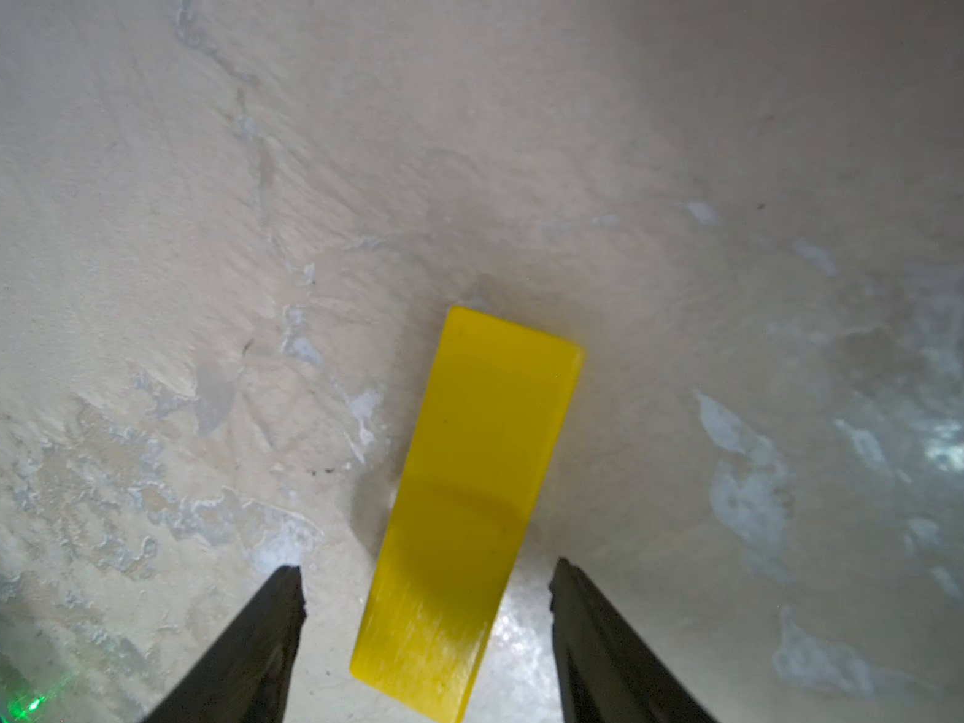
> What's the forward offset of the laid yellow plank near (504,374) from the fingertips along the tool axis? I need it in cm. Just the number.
1.5
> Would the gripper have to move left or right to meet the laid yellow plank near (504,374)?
right
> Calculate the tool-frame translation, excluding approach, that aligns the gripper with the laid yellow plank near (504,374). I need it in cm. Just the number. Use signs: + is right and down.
1.6, -4.7
